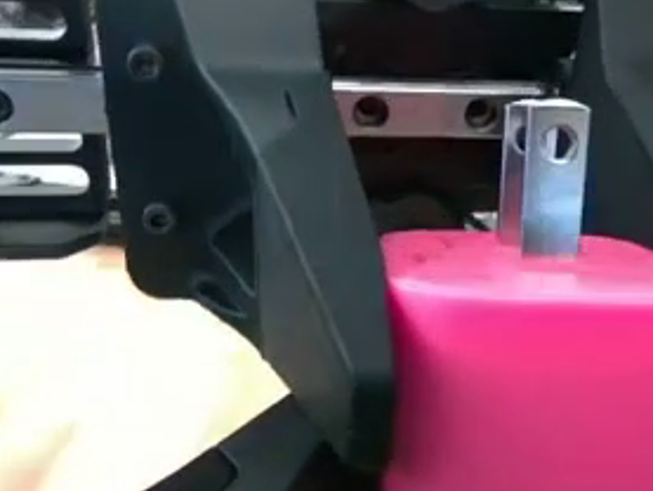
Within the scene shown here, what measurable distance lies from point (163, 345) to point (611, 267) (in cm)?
44.9

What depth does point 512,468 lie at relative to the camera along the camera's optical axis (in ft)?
0.248

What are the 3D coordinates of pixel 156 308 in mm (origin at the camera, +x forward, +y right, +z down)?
(552, -114, 44)

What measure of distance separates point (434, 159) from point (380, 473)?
0.076 m

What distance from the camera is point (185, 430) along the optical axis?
0.425 meters

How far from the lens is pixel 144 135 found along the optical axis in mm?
119

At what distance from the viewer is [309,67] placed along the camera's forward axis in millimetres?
102

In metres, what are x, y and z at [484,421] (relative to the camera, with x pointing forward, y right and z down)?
(0.075, 0.016, 0.018)

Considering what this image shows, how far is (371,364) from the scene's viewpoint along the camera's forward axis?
7.2cm

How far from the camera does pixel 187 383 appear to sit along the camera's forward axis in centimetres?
46.7

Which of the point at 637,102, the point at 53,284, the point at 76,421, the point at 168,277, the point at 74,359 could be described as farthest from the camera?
the point at 53,284

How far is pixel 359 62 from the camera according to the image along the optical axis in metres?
0.142

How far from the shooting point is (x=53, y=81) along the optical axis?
0.444ft

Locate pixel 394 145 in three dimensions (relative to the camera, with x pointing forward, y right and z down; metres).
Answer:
(0.144, 0.013, -0.019)

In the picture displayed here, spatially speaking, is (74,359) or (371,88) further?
(74,359)

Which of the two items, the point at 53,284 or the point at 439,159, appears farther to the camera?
the point at 53,284

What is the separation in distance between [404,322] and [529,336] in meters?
0.013

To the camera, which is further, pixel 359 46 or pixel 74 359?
pixel 74 359

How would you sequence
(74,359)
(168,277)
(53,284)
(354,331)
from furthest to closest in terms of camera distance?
(53,284), (74,359), (168,277), (354,331)

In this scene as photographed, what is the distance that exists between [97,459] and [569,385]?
1.207 ft

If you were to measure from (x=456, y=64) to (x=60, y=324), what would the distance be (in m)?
0.437

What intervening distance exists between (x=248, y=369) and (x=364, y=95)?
36.8cm

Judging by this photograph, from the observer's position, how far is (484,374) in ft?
0.245
